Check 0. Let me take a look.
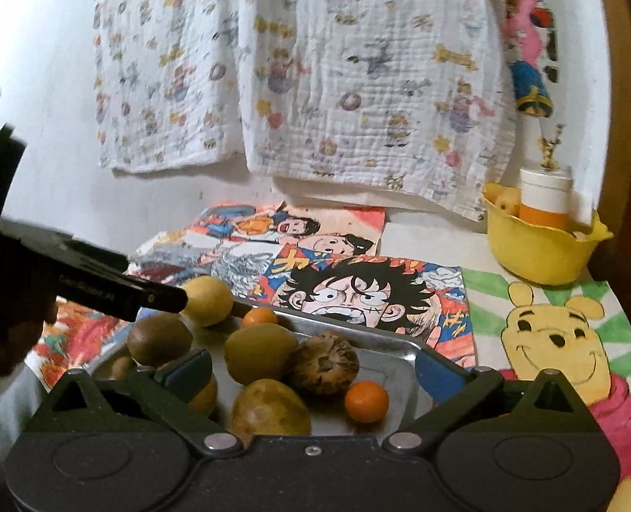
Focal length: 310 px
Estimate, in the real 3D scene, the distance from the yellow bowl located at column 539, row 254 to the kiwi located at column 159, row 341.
44 centimeters.
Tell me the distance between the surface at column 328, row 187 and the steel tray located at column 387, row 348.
36 centimeters.
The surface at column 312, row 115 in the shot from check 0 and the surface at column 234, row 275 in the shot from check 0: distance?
30 centimeters.
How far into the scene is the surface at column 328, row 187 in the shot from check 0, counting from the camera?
57 centimeters.
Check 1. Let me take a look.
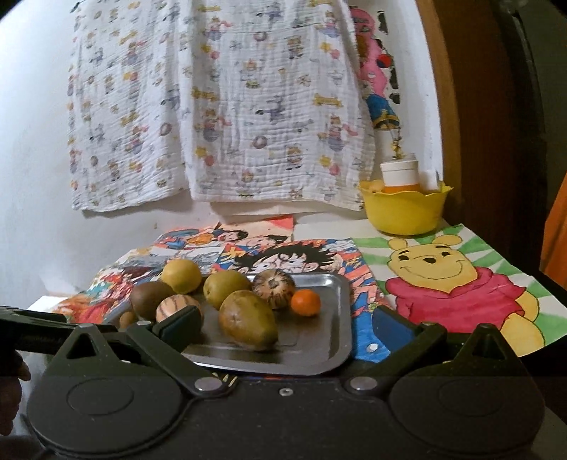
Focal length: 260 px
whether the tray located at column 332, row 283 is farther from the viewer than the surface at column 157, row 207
No.
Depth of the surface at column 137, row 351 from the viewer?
7 centimeters.
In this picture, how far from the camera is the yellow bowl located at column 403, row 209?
47 centimeters.
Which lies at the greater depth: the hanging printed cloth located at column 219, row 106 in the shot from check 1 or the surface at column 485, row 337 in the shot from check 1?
The hanging printed cloth located at column 219, row 106 in the shot from check 1.
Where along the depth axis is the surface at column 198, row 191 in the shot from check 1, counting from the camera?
62 centimeters.
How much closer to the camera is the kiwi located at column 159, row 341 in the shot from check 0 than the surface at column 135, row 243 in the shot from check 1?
51 centimeters.
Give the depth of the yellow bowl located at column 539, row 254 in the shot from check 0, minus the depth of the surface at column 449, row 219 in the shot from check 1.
-20 centimeters.
